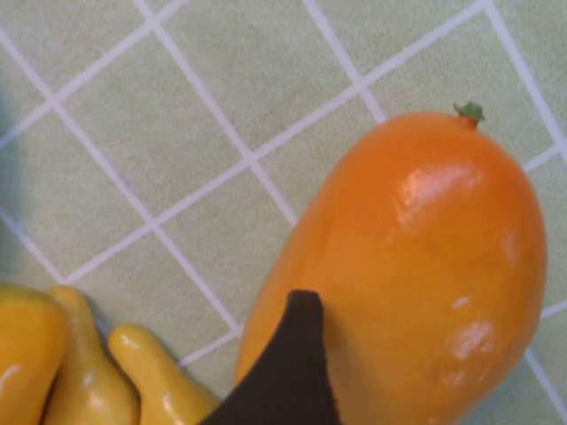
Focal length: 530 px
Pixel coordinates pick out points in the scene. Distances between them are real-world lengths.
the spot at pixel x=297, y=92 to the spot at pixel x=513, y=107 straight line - 6 centimeters
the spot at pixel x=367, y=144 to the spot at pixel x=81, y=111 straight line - 10 centimeters
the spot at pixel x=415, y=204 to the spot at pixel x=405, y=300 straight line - 2 centimeters
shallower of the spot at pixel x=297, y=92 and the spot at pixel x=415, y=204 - the spot at pixel x=415, y=204
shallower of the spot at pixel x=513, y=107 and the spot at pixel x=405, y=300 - the spot at pixel x=405, y=300
